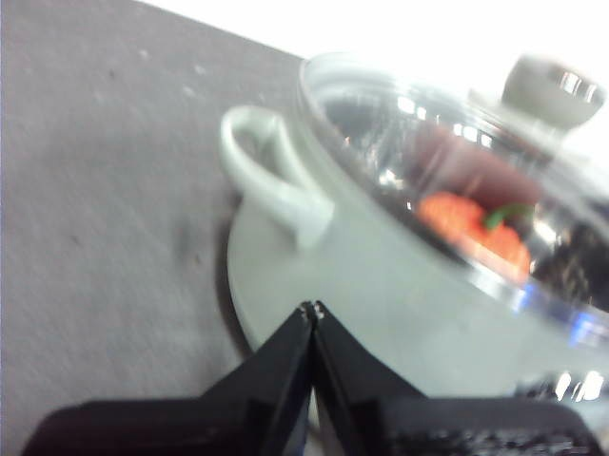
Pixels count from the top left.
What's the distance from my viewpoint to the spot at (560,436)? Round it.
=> Approximately 5 cm.
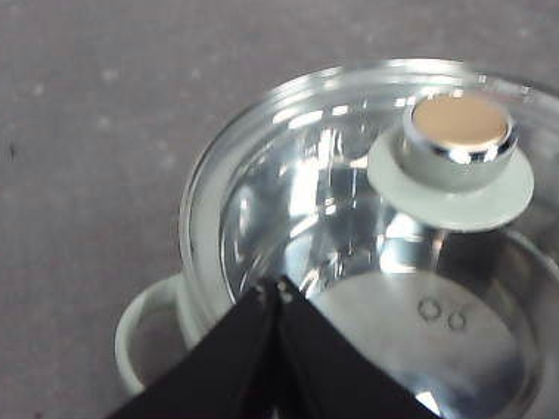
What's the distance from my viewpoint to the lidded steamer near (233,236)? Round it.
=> Approximately 34 cm.
